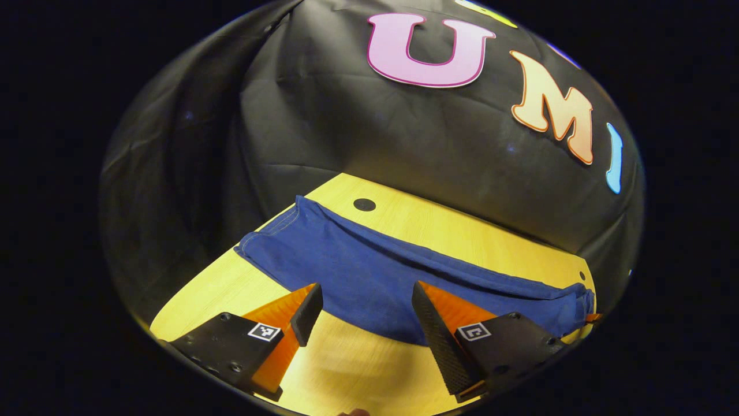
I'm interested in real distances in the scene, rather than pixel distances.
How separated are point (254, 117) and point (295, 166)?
21.9 centimetres

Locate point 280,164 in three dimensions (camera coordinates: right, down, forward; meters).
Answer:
(-0.256, -0.155, 0.474)

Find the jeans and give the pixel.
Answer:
(369, 271)

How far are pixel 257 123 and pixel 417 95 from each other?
0.428 meters

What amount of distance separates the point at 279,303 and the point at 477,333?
0.117 m

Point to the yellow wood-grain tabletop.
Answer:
[450,225]

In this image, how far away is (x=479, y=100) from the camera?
0.700ft

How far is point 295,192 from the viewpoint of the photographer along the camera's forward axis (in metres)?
0.519

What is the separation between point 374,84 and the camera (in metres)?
0.268

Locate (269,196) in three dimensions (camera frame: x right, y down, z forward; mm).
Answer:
(-322, -57, 533)

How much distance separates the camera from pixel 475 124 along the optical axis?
0.248 meters

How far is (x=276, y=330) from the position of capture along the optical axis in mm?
62

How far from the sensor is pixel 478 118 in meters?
0.237

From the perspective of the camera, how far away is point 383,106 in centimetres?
29.6

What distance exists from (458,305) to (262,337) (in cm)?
11.1

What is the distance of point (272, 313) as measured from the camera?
83 millimetres
